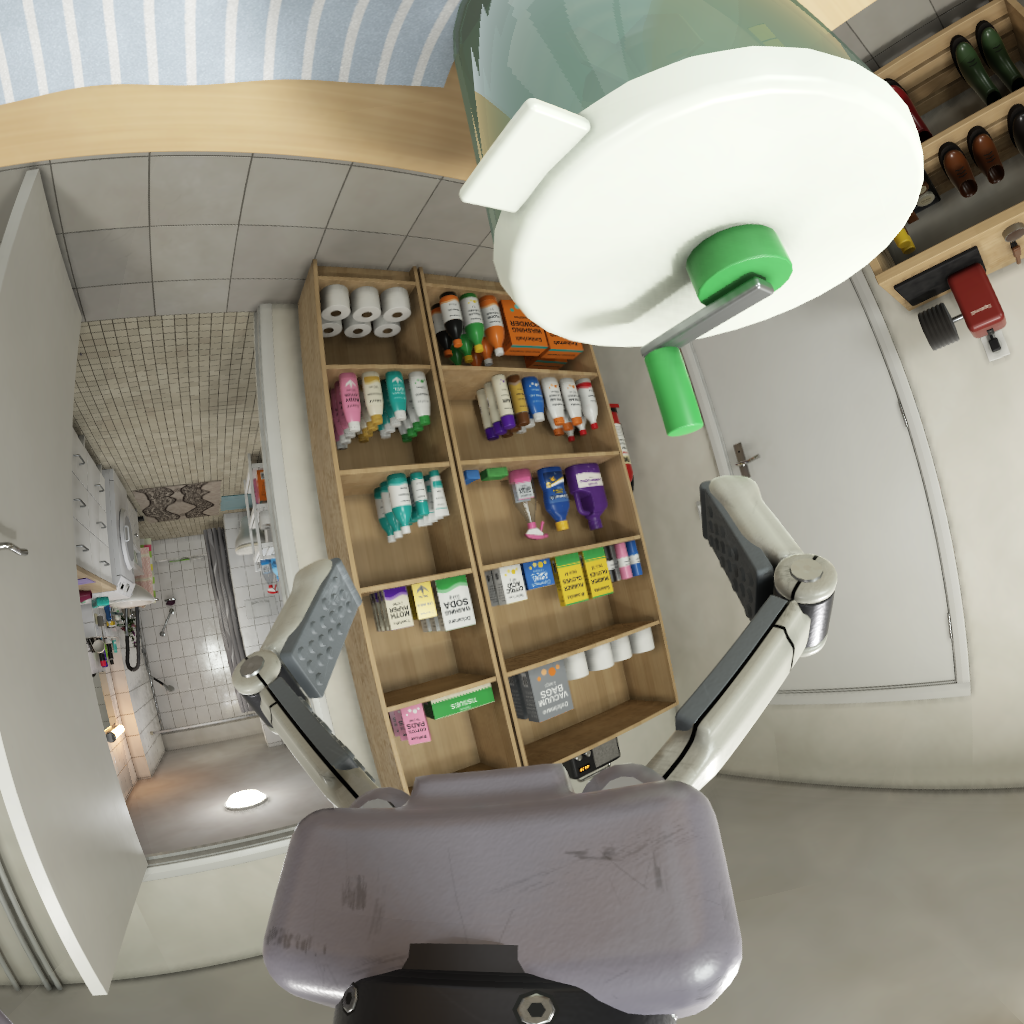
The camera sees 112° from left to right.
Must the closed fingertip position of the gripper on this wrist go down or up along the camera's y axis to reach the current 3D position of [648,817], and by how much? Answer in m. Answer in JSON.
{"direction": "down", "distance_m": 0.024}

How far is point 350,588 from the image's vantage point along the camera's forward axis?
5.26 inches

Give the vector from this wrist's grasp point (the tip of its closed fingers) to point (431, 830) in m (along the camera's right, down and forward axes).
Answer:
(-0.011, 0.028, -0.077)

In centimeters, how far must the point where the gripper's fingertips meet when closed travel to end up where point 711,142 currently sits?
18.4

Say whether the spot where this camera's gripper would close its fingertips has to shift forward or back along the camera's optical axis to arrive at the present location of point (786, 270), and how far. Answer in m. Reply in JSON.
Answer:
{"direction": "forward", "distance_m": 0.115}

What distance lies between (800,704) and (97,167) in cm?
304.2

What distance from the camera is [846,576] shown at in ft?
5.471

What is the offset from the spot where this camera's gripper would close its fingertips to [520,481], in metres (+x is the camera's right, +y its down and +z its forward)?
(0.032, -0.128, 1.925)

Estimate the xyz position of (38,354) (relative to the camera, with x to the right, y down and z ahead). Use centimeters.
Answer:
(-134.3, -44.7, 101.4)

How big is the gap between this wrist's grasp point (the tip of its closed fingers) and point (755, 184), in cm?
21.1

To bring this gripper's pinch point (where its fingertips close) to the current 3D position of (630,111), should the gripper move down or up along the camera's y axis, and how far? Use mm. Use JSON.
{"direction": "up", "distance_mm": 161}

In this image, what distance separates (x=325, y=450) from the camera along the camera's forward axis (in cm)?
164.3

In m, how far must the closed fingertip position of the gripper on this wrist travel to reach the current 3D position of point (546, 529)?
2.164

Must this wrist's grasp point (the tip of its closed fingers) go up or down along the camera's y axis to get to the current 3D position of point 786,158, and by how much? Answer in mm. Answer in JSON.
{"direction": "up", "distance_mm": 168}

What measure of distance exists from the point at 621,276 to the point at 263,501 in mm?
3713

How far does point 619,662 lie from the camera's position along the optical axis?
233.0 cm

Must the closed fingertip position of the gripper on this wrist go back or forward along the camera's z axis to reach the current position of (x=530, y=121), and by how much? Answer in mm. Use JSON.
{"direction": "forward", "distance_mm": 28}

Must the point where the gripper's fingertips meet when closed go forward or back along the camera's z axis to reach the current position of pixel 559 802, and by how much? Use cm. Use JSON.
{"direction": "back", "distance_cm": 7.6}

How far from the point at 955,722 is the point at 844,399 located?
1246 millimetres

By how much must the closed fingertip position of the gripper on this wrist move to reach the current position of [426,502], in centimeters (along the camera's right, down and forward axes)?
(-28.8, -4.0, 161.5)
